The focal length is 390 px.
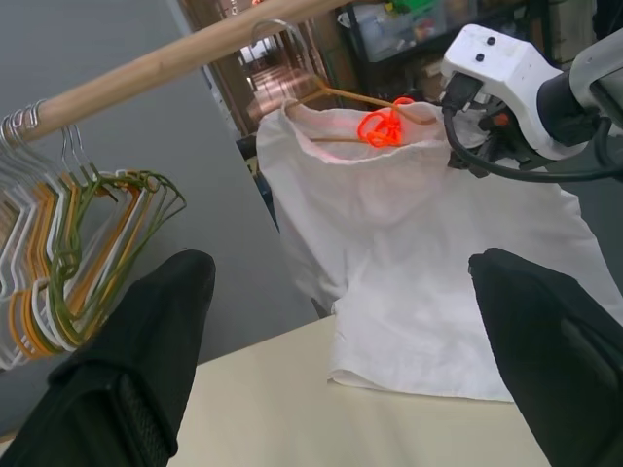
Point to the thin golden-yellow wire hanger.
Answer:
(366, 98)

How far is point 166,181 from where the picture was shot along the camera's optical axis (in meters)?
0.549

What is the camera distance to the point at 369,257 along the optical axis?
17.77 inches

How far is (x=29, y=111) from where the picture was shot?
0.341 metres

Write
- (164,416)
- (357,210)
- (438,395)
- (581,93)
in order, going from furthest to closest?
(357,210) > (438,395) > (581,93) > (164,416)

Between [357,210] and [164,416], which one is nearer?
[164,416]

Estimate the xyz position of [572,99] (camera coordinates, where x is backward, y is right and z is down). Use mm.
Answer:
(-241, 166, -86)

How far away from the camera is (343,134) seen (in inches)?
16.57

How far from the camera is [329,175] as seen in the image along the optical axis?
42.5 cm

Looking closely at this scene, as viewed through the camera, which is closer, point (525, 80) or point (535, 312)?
point (535, 312)

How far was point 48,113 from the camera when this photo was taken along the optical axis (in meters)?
0.344

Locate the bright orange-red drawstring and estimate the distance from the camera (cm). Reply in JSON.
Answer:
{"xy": [383, 125], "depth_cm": 38.0}

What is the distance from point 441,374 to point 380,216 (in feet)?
0.579

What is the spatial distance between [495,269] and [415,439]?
24.6cm

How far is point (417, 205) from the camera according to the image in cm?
40.8

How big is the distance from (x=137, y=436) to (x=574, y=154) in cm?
31.2

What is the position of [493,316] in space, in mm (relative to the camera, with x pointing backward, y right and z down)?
(-90, 43, 19)

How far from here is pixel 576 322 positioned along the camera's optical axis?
64 mm

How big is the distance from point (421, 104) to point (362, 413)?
27.3 centimetres

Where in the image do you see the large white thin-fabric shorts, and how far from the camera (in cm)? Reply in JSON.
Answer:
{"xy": [409, 253], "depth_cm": 42.6}
